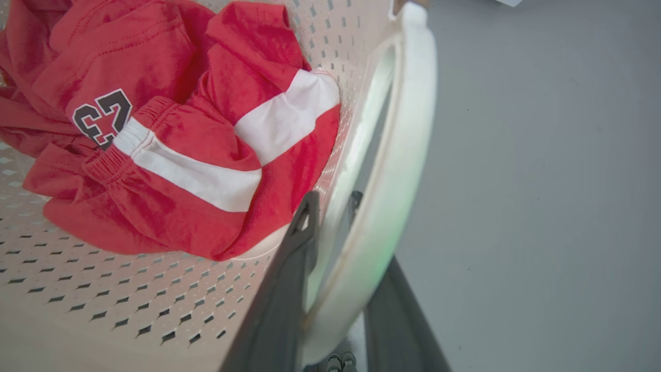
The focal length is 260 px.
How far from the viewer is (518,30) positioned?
0.444 m

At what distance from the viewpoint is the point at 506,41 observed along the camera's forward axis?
43.4 cm

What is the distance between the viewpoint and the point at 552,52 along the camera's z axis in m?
0.444
